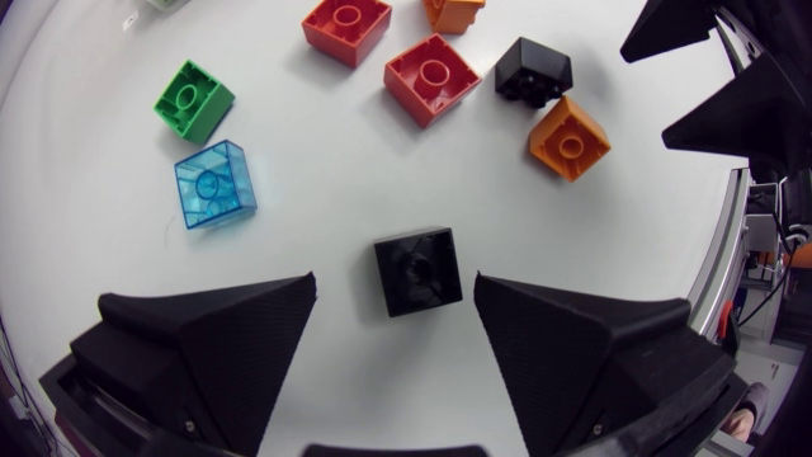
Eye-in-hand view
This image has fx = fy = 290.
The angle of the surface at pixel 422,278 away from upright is 85 degrees.
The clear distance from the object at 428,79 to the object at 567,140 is 0.037 meters.
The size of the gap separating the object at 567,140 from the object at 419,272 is 0.060 meters.
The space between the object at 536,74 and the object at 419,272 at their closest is 0.074 meters.
